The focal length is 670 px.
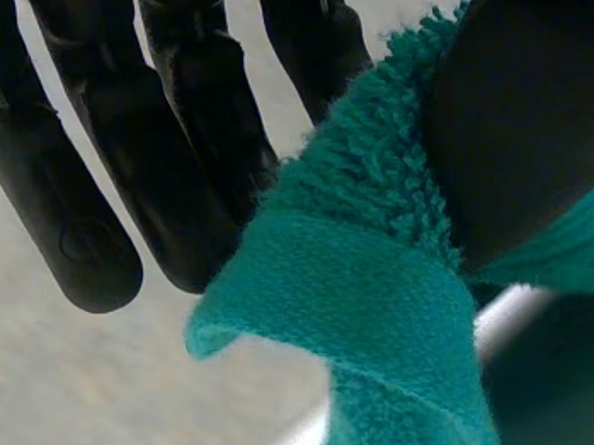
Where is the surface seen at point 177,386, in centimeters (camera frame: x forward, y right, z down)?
(56.1, -10.3, 14.1)

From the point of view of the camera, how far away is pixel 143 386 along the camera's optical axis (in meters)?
0.553

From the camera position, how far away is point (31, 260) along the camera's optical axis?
1.783 ft

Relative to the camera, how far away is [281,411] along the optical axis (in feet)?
1.910

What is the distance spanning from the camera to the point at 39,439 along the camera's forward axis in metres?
0.520

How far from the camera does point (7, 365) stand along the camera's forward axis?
52.4 cm

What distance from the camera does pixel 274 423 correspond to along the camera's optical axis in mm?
578

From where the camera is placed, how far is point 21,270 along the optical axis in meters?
0.540

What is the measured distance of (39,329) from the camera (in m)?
0.536

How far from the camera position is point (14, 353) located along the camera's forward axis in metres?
0.527
